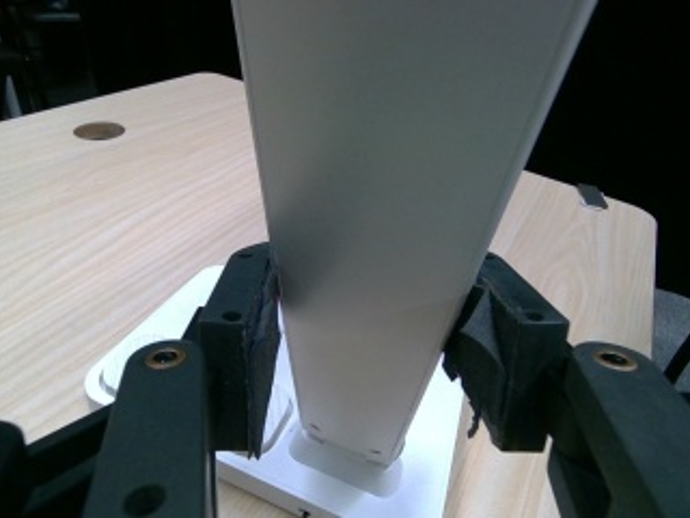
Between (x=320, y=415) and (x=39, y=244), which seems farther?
(x=39, y=244)

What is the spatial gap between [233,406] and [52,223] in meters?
0.32

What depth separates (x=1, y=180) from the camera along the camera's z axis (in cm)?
36.6

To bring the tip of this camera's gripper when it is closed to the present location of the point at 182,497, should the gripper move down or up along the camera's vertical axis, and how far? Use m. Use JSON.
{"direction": "down", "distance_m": 0.018}

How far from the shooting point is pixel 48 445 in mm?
62

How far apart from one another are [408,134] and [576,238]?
15.93 inches

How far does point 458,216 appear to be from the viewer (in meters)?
0.07

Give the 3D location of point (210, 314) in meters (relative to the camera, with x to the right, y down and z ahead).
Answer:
(-0.022, 0.009, 0.076)

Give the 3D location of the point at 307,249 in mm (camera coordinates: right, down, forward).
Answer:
(-7, -2, 85)

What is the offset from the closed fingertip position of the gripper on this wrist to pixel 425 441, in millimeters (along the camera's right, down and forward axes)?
(31, 76, 99)

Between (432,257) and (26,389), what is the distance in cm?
23.1

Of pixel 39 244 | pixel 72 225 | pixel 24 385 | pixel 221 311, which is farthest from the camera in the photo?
pixel 72 225

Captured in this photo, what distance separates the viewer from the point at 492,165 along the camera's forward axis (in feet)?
0.20

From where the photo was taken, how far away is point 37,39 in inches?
68.92

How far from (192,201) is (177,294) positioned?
12.9cm

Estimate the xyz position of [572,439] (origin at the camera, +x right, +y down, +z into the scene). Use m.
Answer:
(0.034, 0.027, 0.072)

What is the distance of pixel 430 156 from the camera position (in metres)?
0.06

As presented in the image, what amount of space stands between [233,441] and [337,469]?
124 mm

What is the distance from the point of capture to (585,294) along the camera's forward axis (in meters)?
0.35

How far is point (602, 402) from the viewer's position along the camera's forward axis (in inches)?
2.45

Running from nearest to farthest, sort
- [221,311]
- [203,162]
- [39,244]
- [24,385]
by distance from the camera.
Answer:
[221,311] → [24,385] → [39,244] → [203,162]

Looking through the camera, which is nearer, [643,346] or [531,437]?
[531,437]

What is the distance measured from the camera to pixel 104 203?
1.179 feet

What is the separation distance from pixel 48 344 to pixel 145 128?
308mm

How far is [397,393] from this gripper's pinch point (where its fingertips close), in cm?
3.3

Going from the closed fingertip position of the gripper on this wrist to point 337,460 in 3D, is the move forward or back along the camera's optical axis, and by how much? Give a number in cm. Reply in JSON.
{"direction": "forward", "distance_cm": 7.9}
